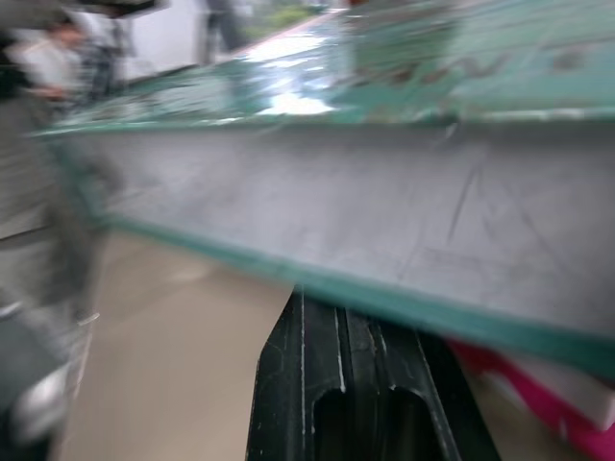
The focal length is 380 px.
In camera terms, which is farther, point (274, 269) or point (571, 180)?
point (274, 269)

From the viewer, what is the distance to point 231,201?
0.08m

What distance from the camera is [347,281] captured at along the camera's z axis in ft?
0.23

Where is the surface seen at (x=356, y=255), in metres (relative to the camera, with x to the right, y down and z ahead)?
(0.010, 0.005, 0.069)

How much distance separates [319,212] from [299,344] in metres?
0.02

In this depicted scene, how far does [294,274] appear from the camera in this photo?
0.255 feet

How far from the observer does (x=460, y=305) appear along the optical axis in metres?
0.06

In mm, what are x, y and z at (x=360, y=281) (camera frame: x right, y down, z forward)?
(11, 10, 70)

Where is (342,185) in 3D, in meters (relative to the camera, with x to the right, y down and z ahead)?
(0.007, -0.008, 0.066)

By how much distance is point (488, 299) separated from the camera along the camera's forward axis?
0.06 metres

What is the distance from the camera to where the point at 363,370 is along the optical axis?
0.06 m

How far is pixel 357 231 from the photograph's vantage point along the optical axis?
0.07 meters

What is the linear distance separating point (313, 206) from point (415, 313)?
0.085ft

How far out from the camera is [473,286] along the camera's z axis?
0.202 ft

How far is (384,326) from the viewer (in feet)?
0.22

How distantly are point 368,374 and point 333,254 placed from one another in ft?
0.07

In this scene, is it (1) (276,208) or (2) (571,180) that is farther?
(1) (276,208)

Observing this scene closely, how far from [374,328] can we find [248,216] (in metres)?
0.04

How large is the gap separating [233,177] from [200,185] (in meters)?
0.01
